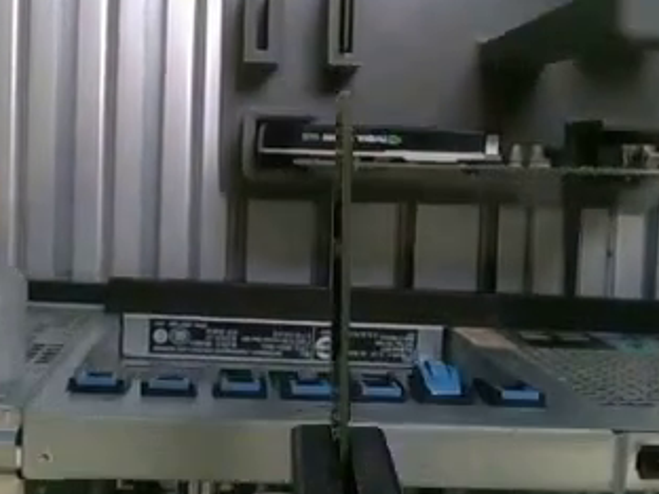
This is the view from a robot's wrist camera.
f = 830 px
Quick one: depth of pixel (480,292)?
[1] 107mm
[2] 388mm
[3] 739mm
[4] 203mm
2
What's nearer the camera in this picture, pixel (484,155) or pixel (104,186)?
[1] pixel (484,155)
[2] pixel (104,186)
1
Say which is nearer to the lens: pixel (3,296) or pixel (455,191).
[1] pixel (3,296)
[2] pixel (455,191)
1
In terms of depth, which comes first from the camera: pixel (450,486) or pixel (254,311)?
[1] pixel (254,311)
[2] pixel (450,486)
2
